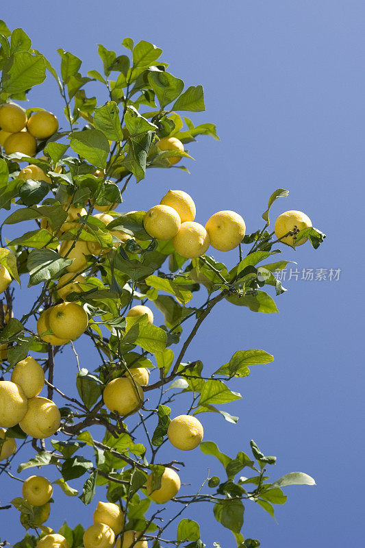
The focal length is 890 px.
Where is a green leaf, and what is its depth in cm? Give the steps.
Position in the image: (244, 362)
Endpoints: (216, 372), (270, 354)
Size in pixels = sqrt((270 - 216)**2 + (372 - 354)**2) = 57 px
Physical size ~ 9.8 cm
Depth = focal length * physical size / size in pixels = 890 * 9.8 / 57 = 153.0 cm
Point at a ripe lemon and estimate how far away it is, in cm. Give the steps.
Position in the image: (225, 230)
Endpoints: (219, 251), (231, 211)
Size in pixels = sqrt((231 - 219)**2 + (251 - 211)**2) = 42 px
Physical size ~ 6.5 cm
Depth = focal length * physical size / size in pixels = 890 * 6.5 / 42 = 137.7 cm
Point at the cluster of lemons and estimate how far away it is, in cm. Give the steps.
Position in the image: (188, 229)
Endpoints: (146, 214), (242, 238)
Size in pixels = sqrt((242 - 146)**2 + (238 - 214)**2) = 99 px
Physical size ~ 15.3 cm
Depth = focal length * physical size / size in pixels = 890 * 15.3 / 99 = 137.5 cm
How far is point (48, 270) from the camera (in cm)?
128.7
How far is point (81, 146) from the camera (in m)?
1.31
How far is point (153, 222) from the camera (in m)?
1.34
